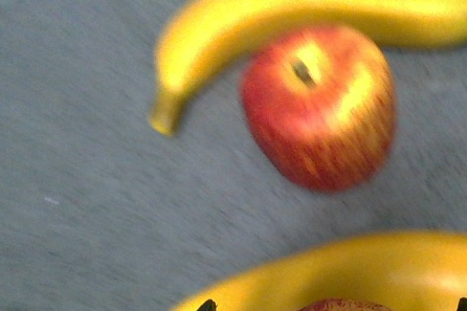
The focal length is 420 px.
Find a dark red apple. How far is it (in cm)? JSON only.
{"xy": [317, 89], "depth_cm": 16.6}
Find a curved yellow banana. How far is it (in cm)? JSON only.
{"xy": [406, 5], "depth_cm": 21.0}
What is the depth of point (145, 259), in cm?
22.6
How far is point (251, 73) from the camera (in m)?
0.181
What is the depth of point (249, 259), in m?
0.213
